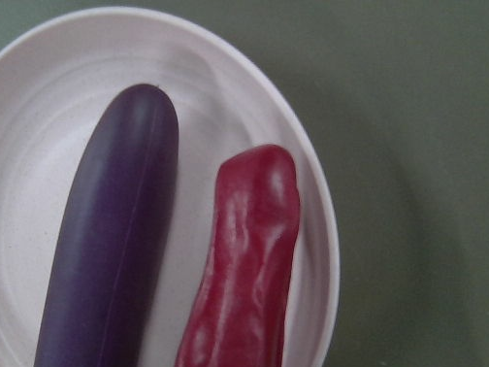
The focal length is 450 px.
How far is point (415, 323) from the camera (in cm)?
16.8
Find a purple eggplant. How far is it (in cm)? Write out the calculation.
Location: (111, 242)
Opposite edges: (52, 268), (154, 290)
Size in the image = √((154 - 52)² + (290 - 268)²) = 104 px
Physical size ≈ 4.1 cm
Depth = focal length × physical size / size in the image = 450 × 4.1 / 104 = 17.7 cm
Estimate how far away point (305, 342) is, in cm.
16.6
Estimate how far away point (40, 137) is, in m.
0.22
